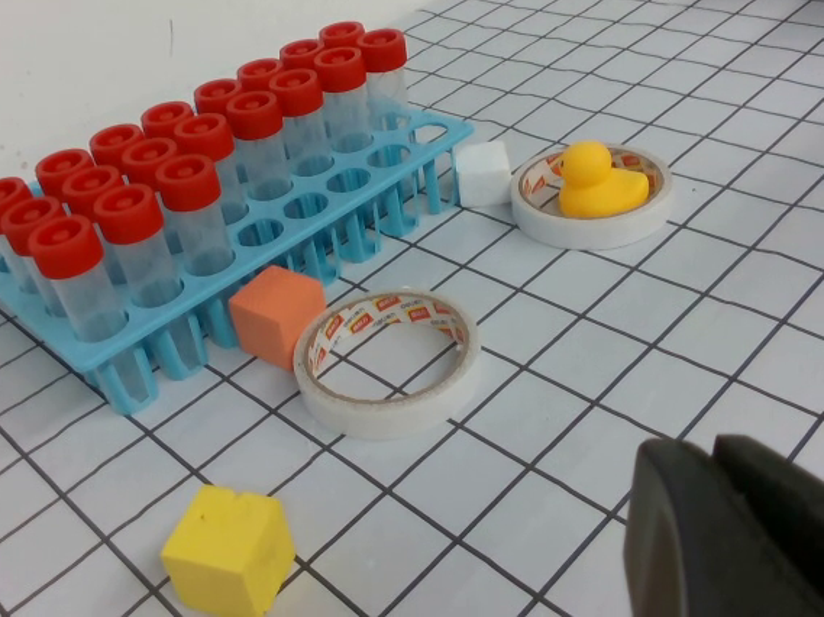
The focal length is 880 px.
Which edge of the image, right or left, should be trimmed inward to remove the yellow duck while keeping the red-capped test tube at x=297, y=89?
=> Right.
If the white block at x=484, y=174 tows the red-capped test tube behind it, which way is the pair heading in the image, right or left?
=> Right.
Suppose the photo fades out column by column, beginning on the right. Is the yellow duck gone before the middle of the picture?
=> Yes.
